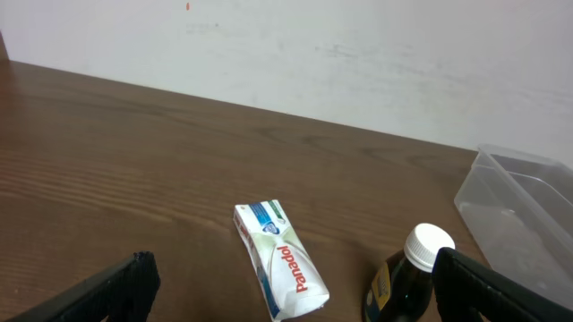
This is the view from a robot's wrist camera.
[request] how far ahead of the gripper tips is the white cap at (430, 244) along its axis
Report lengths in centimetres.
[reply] Roughly 8.7 centimetres ahead of the tips.
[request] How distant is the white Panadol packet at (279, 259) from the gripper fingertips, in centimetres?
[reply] 17.7 centimetres from the fingertips.
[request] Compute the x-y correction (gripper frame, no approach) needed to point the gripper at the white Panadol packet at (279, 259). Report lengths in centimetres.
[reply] The gripper should go 0.8 centimetres to the left and 12.4 centimetres down.
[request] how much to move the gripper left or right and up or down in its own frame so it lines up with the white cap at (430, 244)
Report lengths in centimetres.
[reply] The sideways and vertical offset from the gripper's axis to the white cap at (430, 244) is 10.0 centimetres to the right and 7.0 centimetres down.
